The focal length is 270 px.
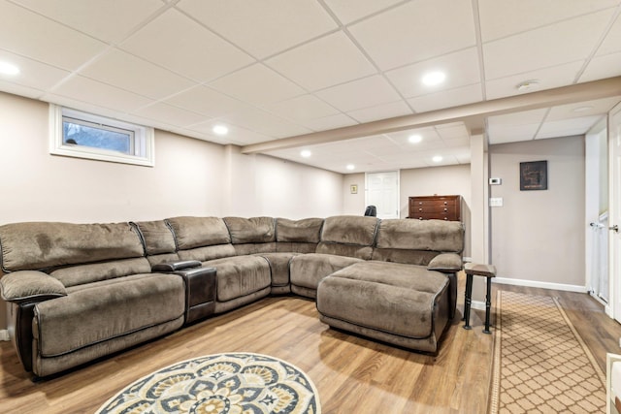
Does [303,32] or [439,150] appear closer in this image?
[303,32]

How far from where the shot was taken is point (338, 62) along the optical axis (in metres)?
2.03

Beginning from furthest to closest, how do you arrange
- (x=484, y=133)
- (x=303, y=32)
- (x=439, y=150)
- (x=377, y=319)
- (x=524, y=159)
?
(x=439, y=150) → (x=524, y=159) → (x=484, y=133) → (x=377, y=319) → (x=303, y=32)

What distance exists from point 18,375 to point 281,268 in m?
2.41

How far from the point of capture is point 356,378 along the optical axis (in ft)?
6.00

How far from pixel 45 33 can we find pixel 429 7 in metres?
2.28

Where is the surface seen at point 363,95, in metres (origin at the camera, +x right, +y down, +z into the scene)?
(0.52, -1.09, 2.65)

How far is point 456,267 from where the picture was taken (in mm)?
2543

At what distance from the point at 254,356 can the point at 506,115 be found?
11.8 ft

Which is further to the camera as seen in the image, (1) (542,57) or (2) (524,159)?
(2) (524,159)

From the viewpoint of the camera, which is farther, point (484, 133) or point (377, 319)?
point (484, 133)

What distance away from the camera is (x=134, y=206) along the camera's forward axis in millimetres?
3486

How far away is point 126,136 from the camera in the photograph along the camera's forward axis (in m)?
3.58

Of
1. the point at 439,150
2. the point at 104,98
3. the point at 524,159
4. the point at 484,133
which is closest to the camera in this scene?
the point at 104,98

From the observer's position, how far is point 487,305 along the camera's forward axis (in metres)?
2.55

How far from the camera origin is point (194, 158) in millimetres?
4219

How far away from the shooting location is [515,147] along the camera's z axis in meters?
4.28

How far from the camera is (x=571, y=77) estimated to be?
87.4 inches

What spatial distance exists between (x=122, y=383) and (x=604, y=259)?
520cm

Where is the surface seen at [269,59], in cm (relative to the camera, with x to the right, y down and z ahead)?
(-31, -109, 200)

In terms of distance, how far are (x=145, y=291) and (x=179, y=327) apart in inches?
20.3

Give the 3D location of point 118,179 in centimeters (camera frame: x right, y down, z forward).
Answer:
(-236, -33, 333)

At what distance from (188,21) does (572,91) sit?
10.2 feet
